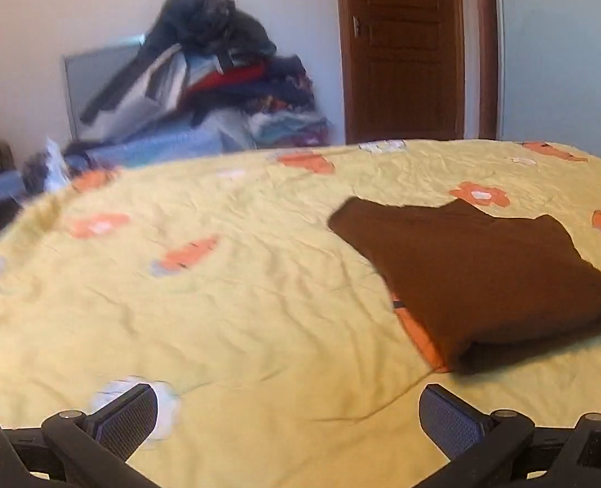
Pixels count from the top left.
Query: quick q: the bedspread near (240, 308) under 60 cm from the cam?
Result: Yes.
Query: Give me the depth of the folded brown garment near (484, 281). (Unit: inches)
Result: 12.6 in.
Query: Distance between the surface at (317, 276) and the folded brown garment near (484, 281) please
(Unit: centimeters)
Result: 16.0 cm.
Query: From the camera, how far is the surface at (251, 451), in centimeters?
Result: 22.7 cm.
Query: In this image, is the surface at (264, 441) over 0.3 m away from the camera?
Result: No.
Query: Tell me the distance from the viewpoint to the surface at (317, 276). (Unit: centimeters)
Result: 40.4 cm.
